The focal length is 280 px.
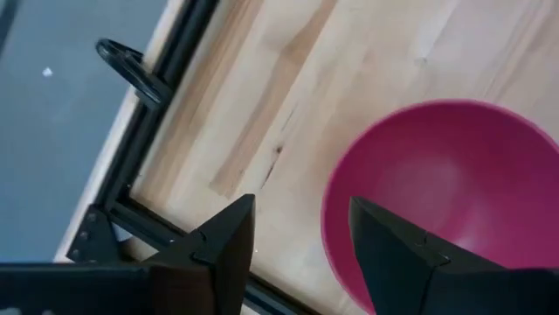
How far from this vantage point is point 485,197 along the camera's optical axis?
204mm

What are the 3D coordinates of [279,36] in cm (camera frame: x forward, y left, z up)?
(24.6, 0.1, 10.8)

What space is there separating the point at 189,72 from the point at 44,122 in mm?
1493

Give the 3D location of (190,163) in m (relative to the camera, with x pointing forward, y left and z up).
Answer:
(0.267, 0.086, -0.003)

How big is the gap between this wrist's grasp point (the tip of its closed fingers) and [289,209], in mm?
149

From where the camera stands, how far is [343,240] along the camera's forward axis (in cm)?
19.3

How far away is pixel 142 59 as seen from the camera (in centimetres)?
25.3

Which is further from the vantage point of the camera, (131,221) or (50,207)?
(50,207)

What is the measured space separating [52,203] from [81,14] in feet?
2.94

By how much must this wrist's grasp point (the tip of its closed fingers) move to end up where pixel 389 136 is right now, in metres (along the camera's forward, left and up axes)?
(0.081, -0.063, 0.035)

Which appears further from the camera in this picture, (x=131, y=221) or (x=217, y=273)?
(x=131, y=221)

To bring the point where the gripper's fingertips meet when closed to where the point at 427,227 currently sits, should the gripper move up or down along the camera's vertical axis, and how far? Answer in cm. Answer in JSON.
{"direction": "down", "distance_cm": 3.5}

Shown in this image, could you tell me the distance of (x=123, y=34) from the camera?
4.072 feet

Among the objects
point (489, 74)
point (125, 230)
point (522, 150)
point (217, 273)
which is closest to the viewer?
point (217, 273)

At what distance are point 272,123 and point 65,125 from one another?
1468mm

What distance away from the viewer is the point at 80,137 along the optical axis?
1306mm

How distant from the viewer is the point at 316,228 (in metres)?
0.25

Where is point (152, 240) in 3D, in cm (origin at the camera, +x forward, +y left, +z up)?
(26.2, 12.0, -7.4)

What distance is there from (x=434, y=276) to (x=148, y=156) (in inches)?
10.63

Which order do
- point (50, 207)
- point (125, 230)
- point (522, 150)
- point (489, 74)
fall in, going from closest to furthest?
point (522, 150) → point (489, 74) → point (125, 230) → point (50, 207)

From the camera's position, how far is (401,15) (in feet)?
0.75

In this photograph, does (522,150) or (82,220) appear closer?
(522,150)

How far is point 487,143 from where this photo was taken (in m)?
0.18

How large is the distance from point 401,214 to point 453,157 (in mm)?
58

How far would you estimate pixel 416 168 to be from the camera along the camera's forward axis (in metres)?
0.21

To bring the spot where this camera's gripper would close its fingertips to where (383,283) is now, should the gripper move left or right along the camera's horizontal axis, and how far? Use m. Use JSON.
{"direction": "right", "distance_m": 0.019}

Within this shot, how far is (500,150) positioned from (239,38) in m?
0.22
